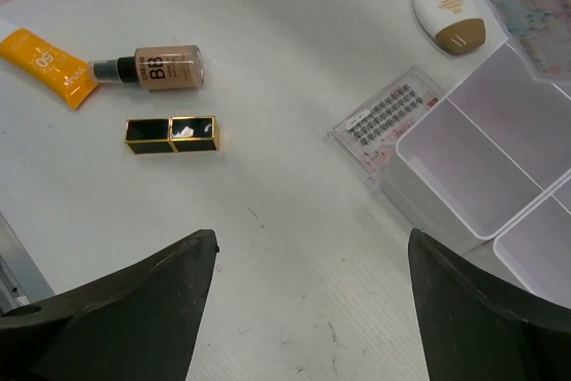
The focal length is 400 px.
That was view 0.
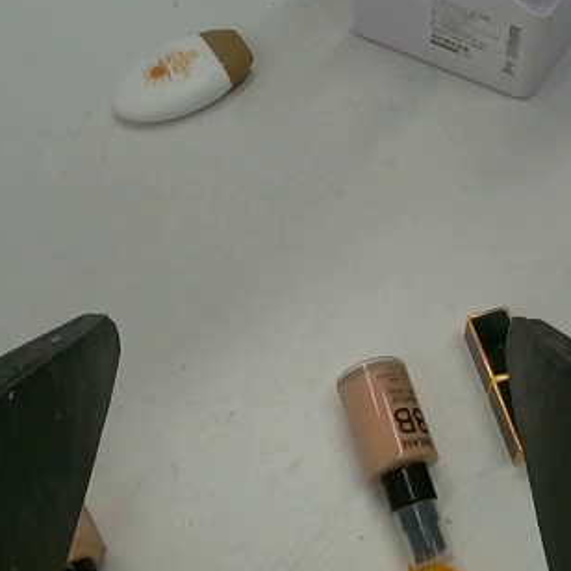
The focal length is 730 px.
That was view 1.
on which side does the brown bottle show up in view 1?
Right.
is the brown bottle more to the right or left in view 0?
Left.
